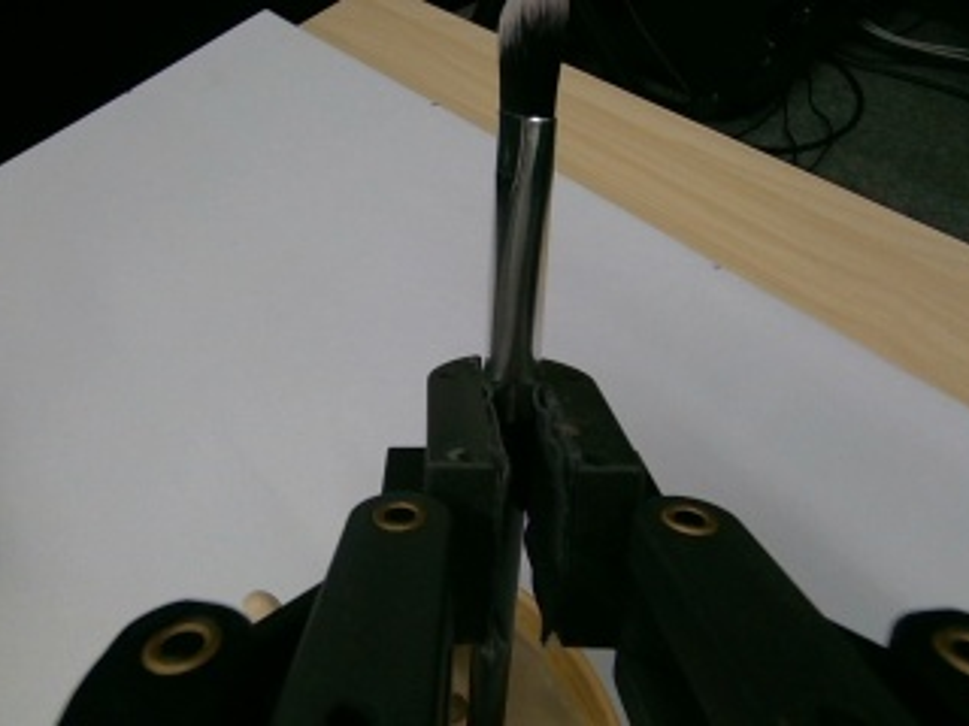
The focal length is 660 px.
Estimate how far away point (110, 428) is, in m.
0.306
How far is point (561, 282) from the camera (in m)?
0.307
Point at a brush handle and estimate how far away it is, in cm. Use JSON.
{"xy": [525, 134], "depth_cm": 8.1}
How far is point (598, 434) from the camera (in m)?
0.081
